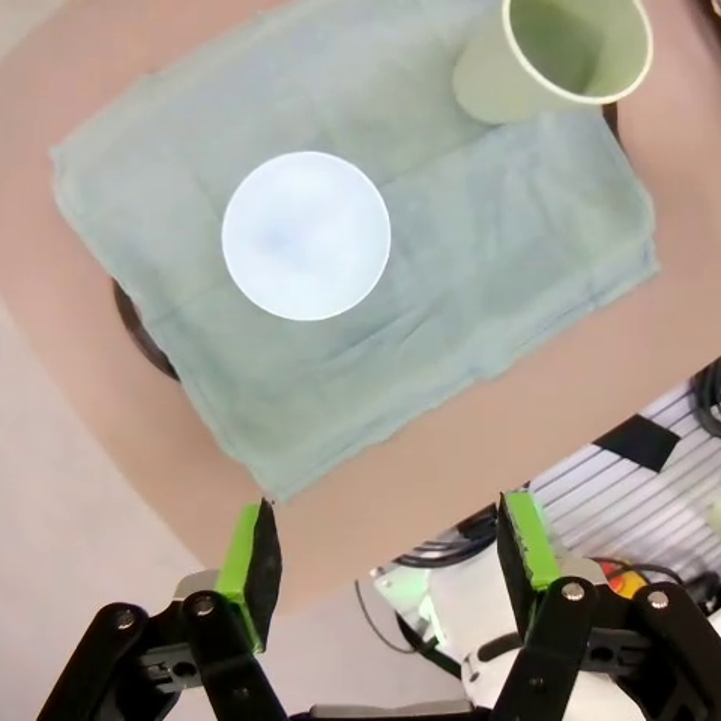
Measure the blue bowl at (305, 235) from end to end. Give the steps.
Real size ≈ 11.6 cm
Opposite edges: (305, 152), (305, 320)
Size in the image = 320 − 152 = 168 px
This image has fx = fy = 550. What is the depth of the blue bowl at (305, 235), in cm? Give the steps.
Depth = focal length × real size ÷ size in the image = 550 × 11.6 ÷ 168 = 38.0 cm
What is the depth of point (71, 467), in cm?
127.9
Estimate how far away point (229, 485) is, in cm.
46.3
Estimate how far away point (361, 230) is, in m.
0.361
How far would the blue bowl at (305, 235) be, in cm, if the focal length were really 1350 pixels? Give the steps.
Depth = focal length × real size ÷ size in the image = 1350 × 11.6 ÷ 168 = 93.2 cm
